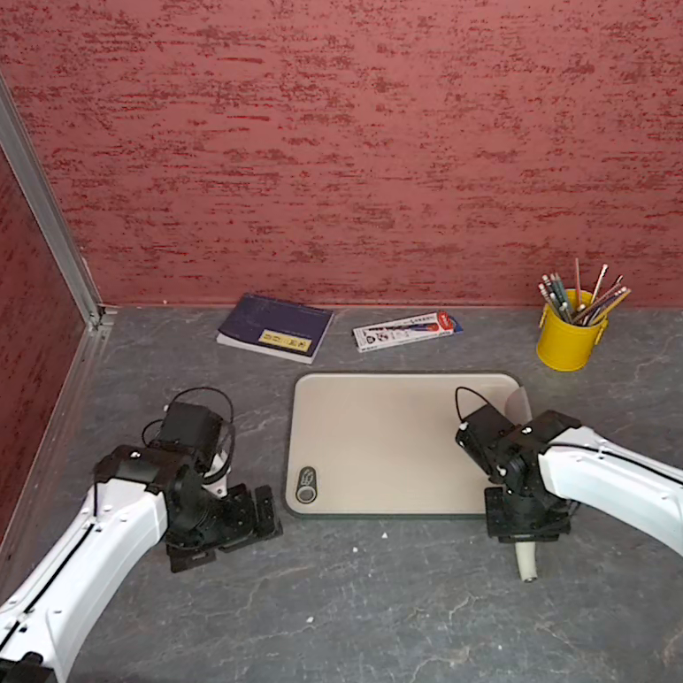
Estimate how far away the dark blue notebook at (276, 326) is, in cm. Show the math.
Opposite edges: (230, 315), (321, 338)
True size ≈ 17.8 cm
Size in the image = √((321 - 230)² + (338 - 315)²) = 94 px
Focal length ≈ 640 px
Depth = focal length · true size / size in the image = 640 · 17.8 / 94 = 121.2 cm
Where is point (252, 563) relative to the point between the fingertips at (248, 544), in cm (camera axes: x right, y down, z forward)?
-1.1, 5.1, 8.8
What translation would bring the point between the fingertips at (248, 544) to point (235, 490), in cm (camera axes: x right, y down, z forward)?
-0.1, -8.3, -7.1
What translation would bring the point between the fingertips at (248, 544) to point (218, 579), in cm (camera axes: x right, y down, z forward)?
-5.4, 6.7, 6.9
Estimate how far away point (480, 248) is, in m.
1.156
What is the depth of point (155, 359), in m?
1.152
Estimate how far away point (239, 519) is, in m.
0.743
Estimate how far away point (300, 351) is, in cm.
114.7
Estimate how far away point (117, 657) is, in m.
0.835
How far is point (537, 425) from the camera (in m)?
0.680
